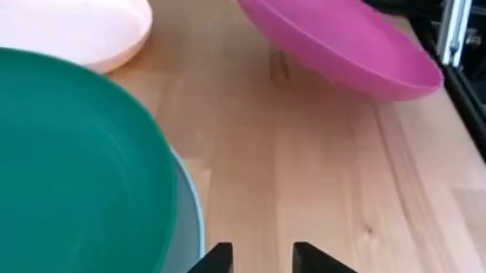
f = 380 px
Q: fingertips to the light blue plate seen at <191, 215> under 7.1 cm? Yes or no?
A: No
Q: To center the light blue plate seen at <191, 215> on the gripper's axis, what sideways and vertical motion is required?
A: 3.0 cm left, then 3.3 cm down
